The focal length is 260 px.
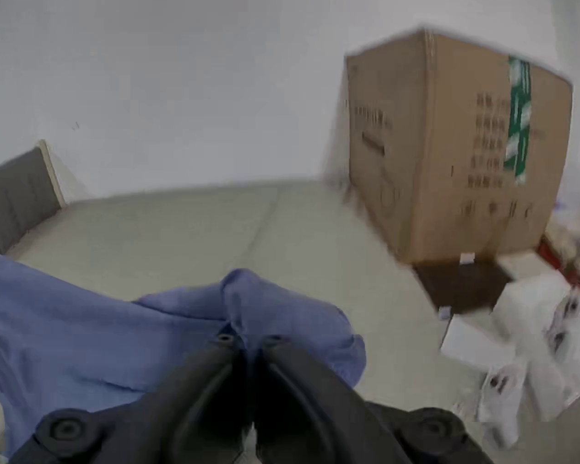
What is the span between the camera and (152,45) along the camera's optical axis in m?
0.760

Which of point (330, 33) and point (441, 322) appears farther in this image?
point (330, 33)

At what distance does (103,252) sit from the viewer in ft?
2.149

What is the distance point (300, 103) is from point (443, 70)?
2.178 feet

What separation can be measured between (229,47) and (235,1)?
0.646 ft

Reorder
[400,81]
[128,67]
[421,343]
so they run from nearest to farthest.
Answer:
[421,343]
[400,81]
[128,67]

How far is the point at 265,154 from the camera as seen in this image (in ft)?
3.433

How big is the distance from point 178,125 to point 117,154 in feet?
1.142

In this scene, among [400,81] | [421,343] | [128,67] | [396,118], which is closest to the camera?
[421,343]

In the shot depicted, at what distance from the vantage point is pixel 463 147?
0.440 metres

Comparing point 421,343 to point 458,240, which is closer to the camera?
point 421,343

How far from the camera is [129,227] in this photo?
789mm

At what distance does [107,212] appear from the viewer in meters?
0.916

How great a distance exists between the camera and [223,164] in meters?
1.058

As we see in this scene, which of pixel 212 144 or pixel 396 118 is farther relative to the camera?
pixel 212 144

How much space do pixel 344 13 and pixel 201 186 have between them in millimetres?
946

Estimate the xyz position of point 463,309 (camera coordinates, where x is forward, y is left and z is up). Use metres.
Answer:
(0.455, -0.364, -0.160)

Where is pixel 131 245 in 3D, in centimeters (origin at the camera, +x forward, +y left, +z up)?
(69.2, 48.1, -4.6)

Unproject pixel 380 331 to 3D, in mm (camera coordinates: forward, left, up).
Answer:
(438, -167, -180)

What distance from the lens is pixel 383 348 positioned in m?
0.407

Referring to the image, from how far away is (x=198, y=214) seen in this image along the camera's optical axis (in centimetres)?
84.8

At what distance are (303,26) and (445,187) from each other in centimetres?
78.1

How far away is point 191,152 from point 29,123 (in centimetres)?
102.6
